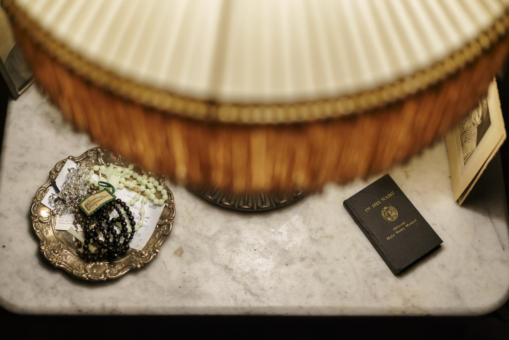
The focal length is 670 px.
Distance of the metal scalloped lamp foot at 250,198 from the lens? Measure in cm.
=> 103.7 cm
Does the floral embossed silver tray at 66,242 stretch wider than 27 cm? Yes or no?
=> no
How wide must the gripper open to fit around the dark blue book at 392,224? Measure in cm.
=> 8.5 cm
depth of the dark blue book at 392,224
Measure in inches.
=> 40.3 in
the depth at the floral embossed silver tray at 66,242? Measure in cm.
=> 99.8 cm
